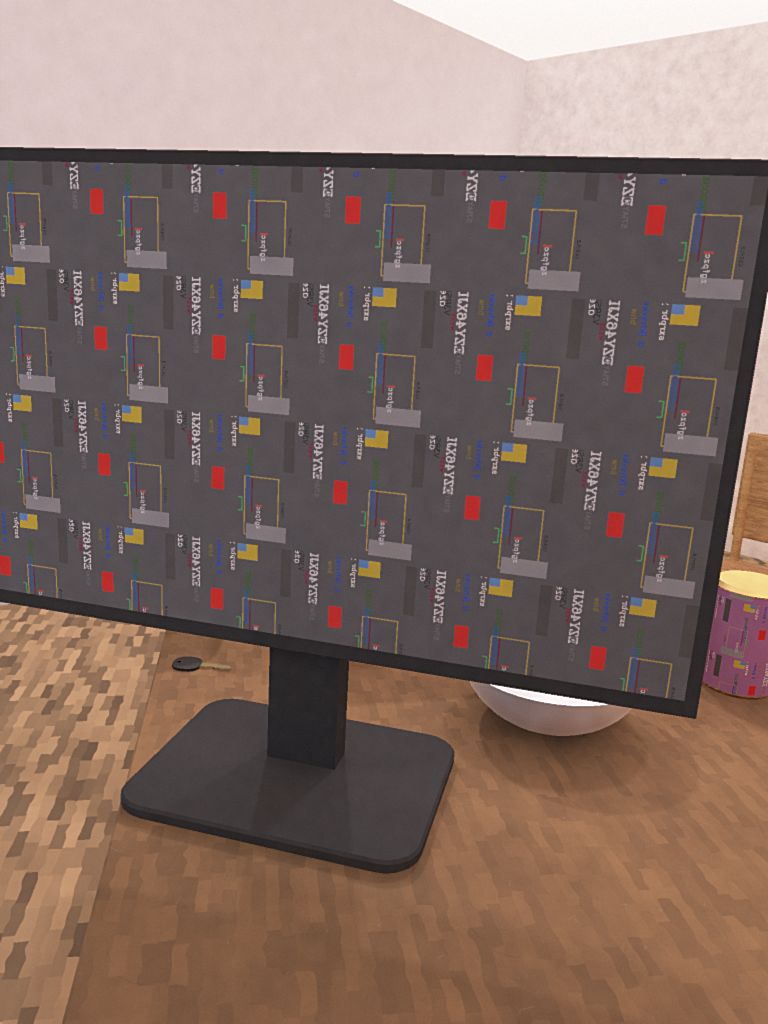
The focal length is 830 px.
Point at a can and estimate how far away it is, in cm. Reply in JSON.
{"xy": [739, 637], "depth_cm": 79.1}
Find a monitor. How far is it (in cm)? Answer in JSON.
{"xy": [375, 442], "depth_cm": 54.9}
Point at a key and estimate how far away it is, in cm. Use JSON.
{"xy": [195, 664], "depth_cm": 80.5}
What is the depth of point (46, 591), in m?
0.647
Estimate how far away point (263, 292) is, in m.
0.546
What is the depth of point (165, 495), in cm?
60.0
